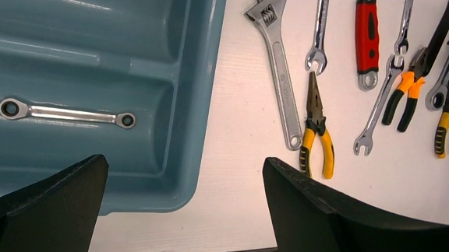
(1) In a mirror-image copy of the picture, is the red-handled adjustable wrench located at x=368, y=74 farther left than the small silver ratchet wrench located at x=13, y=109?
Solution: Yes
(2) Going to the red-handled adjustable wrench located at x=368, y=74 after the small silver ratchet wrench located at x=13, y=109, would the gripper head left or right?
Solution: Right
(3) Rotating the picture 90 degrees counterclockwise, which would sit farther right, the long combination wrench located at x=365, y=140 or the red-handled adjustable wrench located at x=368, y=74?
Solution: The long combination wrench
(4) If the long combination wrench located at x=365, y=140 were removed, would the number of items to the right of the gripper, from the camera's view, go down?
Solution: Yes
